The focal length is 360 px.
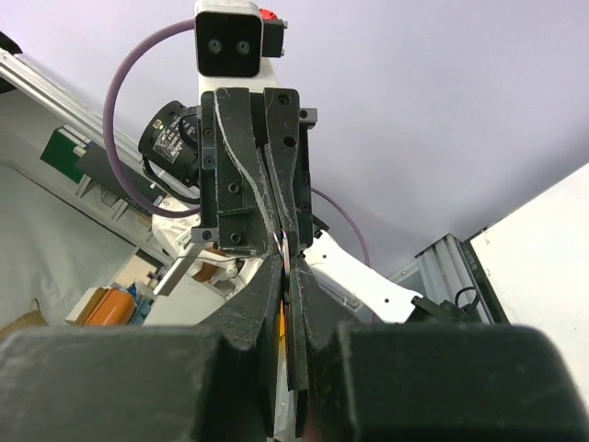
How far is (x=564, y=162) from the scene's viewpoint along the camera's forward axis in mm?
648

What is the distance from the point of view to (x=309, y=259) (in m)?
0.56

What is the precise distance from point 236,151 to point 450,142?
561mm

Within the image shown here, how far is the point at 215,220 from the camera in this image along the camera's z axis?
0.760 feet

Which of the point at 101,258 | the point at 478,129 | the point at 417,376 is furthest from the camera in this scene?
the point at 101,258

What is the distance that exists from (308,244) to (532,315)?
0.46 m

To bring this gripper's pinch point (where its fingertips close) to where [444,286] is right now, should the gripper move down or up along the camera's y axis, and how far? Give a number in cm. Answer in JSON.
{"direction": "down", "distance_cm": 10.8}

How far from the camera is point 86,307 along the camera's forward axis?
90.70 inches

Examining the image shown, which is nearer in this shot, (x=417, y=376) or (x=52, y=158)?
(x=417, y=376)

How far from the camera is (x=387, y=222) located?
0.76 m

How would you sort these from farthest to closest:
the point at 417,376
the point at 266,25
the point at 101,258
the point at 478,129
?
the point at 101,258
the point at 478,129
the point at 266,25
the point at 417,376

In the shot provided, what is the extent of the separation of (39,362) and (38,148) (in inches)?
132.14

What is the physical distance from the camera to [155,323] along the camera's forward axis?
2.54 metres

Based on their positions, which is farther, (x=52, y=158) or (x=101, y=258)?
(x=101, y=258)

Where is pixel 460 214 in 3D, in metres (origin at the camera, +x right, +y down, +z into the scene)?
(0.339, -0.012, 0.727)

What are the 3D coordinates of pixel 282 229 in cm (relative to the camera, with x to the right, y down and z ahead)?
(-0.4, 0.4, 15.7)

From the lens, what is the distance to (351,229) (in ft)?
2.55

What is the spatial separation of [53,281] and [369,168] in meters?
2.60

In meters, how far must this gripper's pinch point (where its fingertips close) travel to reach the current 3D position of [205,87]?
0.15

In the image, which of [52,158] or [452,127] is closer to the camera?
[452,127]

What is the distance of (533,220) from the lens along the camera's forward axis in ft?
2.01

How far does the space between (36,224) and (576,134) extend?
3.12m

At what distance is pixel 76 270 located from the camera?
264.2 centimetres

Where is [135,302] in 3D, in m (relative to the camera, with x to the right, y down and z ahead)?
(-1.111, 0.585, 2.553)

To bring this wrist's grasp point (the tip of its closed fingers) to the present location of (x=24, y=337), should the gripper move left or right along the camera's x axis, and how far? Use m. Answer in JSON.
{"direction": "left", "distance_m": 0.021}

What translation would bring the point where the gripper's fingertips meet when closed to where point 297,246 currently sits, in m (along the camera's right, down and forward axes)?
(0.005, -0.008, 0.004)

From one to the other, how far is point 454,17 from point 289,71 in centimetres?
26.5
